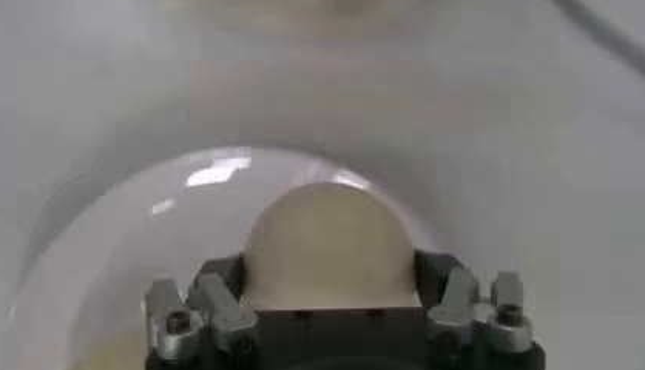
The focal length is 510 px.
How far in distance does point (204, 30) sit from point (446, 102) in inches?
7.41

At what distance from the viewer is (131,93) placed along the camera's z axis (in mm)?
360

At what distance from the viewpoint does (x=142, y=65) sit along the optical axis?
1.188 ft

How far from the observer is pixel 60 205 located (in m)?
0.35

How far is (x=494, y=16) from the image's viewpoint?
1.272 feet

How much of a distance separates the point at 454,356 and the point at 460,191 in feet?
0.79

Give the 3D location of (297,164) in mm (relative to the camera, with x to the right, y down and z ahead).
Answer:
(-17, -14, 345)

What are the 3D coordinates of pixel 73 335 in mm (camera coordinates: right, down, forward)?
(-164, 98, 336)

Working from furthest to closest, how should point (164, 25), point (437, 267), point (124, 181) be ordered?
point (164, 25), point (124, 181), point (437, 267)

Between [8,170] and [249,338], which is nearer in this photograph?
[249,338]

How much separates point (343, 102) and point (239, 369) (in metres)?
0.26

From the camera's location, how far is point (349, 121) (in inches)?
14.70

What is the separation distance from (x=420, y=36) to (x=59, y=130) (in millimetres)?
273

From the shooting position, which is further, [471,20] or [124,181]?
[471,20]

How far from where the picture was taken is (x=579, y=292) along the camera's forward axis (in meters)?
0.38

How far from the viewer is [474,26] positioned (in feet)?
1.26

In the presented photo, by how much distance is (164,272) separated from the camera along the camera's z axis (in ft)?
1.14

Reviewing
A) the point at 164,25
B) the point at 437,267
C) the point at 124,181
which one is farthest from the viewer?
the point at 164,25

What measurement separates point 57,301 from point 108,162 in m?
0.10

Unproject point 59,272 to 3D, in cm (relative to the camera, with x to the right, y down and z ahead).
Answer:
(-17.0, 5.6, 32.7)

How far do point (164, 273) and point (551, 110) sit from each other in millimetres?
309

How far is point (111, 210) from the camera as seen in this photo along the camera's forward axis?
331 millimetres

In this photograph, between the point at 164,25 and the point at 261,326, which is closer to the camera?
the point at 261,326
